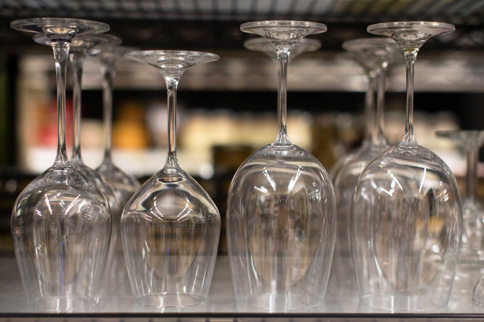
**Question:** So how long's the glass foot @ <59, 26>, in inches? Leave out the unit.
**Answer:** 2.9

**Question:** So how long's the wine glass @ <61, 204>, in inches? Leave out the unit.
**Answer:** 8.7

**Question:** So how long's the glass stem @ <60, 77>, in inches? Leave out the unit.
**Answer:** 3.8

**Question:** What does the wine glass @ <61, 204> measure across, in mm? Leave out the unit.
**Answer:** 70

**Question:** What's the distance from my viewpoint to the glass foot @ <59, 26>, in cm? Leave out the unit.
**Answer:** 65.3

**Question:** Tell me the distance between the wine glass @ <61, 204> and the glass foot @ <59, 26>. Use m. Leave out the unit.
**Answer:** 0.133

